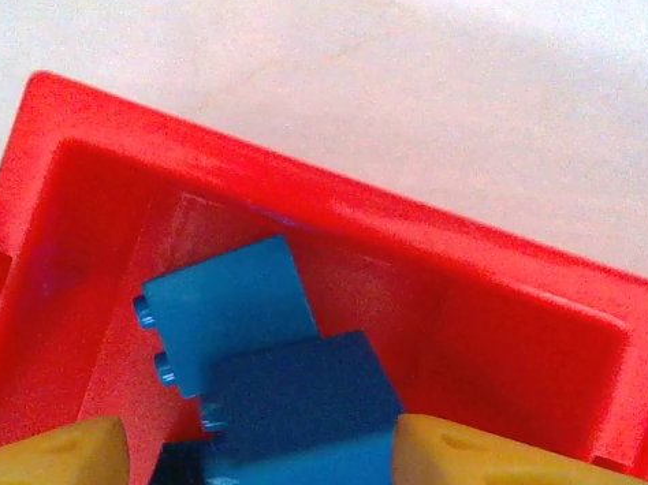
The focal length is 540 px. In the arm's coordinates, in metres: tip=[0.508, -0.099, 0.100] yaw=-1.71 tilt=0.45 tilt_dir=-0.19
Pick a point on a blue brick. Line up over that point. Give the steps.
Blue brick: pixel (306, 429)
Going straight down, the gripper lands at: (256, 397)
Gap right in the image ≈ 0.011 m
Gap up in the image ≈ -0.006 m
Image right, in the arm's axes = (cos(yaw), sin(yaw)) = (cos(-1.71), sin(-1.71)) = (-0.139, -0.990)
Image up, in the arm's axes = (-sin(yaw), cos(yaw)) = (0.990, -0.139)
Move = gap right × image right + gap up × image up = 0.011 × (-0.139, -0.990) + (-0.006) × (0.990, -0.139) = (-0.007, -0.010) m
Target = tip + move = (0.508, -0.099) + (-0.007, -0.010) = (0.501, -0.109) m
Distance to move = √((-0.007)² + (-0.010)²) = 0.012 m
Lined up to begin with (within 0.02 m)? 0.012 < 0.02, so yes
